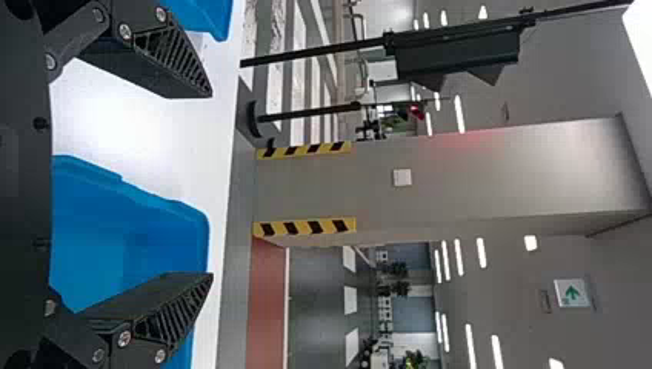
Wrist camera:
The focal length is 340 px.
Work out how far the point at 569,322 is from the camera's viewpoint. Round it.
It's about 294 cm away.
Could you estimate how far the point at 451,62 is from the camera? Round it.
The camera is 196 cm from the point at 451,62.
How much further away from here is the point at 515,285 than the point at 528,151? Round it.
173 cm more distance.
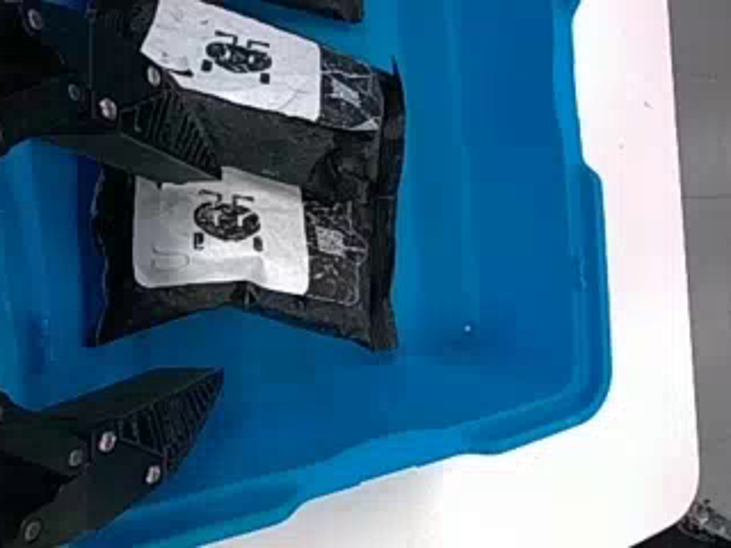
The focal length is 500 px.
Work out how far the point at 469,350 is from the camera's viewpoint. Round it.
It's about 28 cm away.
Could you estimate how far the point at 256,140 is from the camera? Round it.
The camera is 19 cm from the point at 256,140.
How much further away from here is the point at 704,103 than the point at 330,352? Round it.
132 cm more distance.
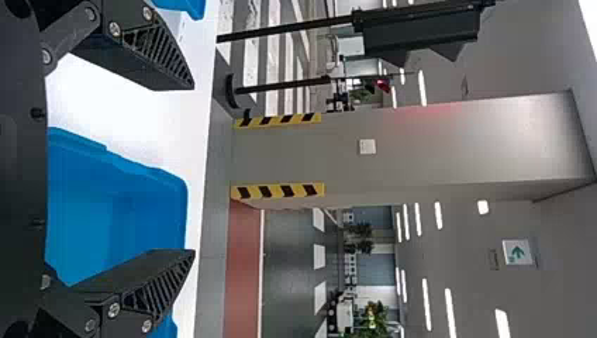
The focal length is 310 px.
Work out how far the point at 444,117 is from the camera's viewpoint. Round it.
It's about 235 cm away.
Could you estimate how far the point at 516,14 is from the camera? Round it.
The camera is 303 cm from the point at 516,14.
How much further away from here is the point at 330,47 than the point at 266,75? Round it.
460 cm more distance.
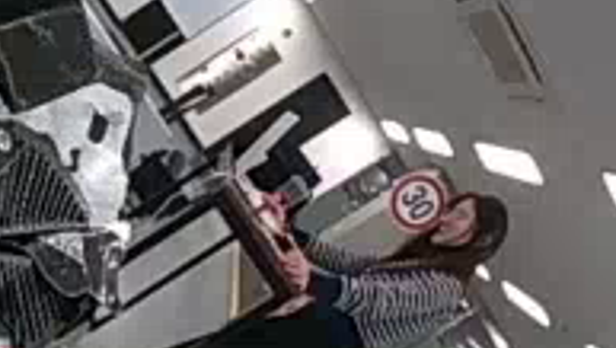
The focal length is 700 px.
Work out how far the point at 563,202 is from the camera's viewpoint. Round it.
It's about 455 cm away.
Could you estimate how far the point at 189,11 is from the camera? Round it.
The camera is 669 cm from the point at 189,11.
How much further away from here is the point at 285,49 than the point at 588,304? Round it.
192 cm more distance.
